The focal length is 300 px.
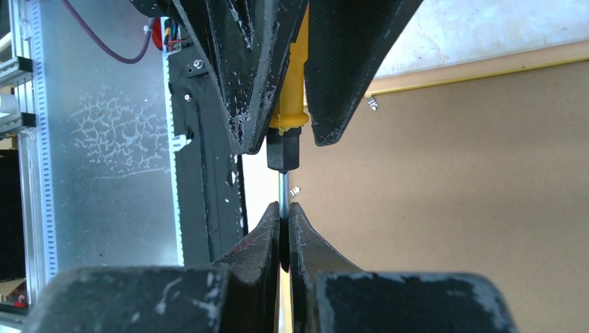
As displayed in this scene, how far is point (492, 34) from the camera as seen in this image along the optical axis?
29.9 cm

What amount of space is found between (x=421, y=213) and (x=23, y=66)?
828 millimetres

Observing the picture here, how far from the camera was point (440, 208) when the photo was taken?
0.317 m

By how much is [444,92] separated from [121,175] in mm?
520

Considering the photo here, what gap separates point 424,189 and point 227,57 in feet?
0.938

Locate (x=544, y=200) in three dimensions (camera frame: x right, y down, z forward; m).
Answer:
(0.233, 0.030, 0.276)

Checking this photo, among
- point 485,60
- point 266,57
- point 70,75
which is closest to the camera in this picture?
point 266,57

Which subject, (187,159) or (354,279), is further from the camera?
(187,159)

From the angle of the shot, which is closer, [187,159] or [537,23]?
[537,23]

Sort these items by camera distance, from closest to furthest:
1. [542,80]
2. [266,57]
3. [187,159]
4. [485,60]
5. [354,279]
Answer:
[354,279] → [266,57] → [542,80] → [485,60] → [187,159]

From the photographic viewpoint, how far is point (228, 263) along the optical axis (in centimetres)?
7.7

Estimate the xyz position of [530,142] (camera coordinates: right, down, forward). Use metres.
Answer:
(0.222, -0.025, 0.280)

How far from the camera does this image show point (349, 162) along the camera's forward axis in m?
0.360

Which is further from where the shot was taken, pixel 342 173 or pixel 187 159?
pixel 187 159

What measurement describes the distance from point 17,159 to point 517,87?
0.962 metres

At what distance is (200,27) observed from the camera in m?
0.098

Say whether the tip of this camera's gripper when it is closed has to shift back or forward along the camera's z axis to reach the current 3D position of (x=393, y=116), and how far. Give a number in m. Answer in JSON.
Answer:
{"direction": "forward", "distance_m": 0.185}

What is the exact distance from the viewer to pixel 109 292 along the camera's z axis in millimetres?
32

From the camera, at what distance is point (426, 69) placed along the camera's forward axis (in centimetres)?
32.5

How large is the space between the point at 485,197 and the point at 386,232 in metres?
0.107

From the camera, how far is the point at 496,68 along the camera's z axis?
296mm

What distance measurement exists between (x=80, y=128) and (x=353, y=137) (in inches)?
21.03

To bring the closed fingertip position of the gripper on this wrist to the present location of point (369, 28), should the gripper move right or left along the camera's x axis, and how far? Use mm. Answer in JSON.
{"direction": "right", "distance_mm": 29}

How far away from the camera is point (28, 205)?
66.2cm

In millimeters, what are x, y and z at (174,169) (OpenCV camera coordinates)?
(-190, 2, 475)

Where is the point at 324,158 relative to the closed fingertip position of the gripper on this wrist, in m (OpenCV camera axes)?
(0.041, -0.033, 0.225)

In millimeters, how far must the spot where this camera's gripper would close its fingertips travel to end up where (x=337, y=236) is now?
235
